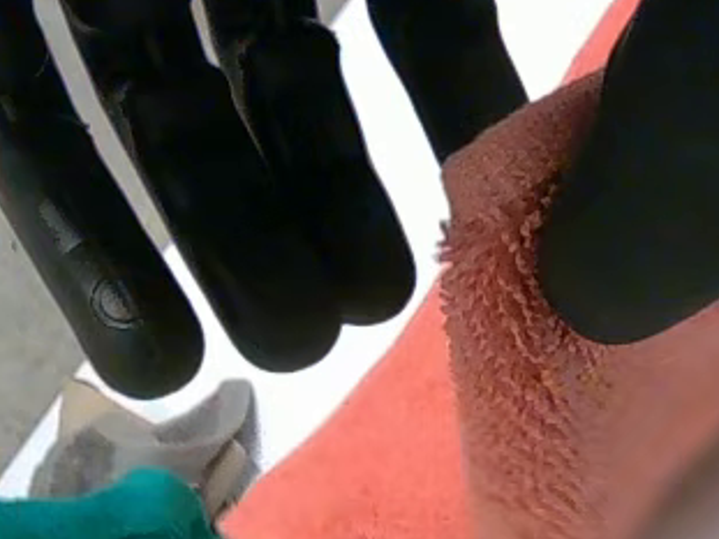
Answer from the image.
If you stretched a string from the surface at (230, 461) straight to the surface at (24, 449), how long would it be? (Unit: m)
0.381
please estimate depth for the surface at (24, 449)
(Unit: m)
0.752
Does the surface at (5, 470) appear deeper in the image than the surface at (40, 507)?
yep
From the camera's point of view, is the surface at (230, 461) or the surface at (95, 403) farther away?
surface at (95, 403)
